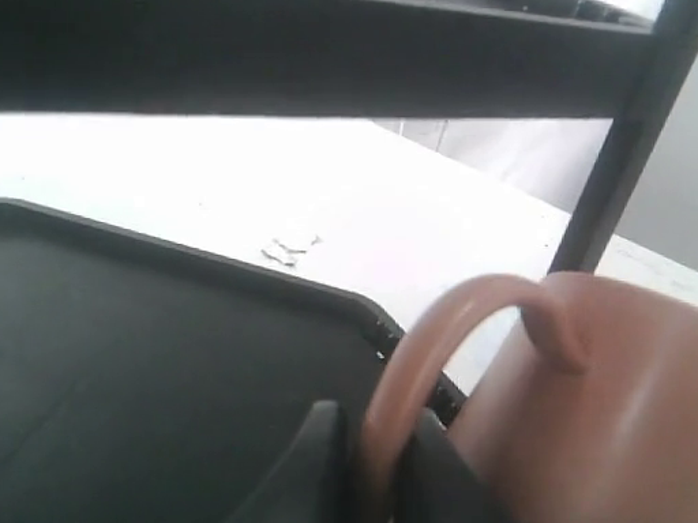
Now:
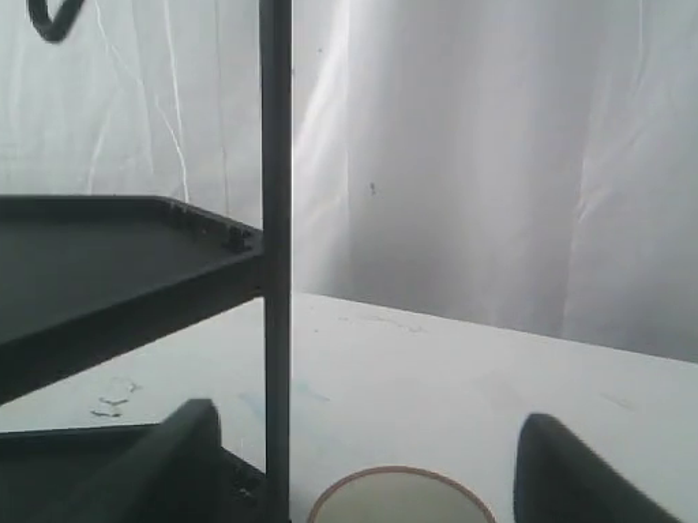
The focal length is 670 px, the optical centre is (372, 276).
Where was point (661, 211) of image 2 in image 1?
out of view
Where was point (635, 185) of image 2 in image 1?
out of view
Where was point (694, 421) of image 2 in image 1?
out of view
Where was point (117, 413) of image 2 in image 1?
[292, 262]
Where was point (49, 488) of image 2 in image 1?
[186, 321]
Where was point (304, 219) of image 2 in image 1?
hidden
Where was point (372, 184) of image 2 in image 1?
hidden
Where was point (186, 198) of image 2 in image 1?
hidden
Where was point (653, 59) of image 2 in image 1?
out of view
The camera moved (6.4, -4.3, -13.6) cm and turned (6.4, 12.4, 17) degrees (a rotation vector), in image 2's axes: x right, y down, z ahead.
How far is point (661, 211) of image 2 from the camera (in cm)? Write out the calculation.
Same point in image 1: out of view, so can't triangulate
Estimated depth ≈ 63.4 cm
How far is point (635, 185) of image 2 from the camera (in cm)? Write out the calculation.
Same point in image 1: out of view, so can't triangulate
Estimated depth ≈ 63.3 cm
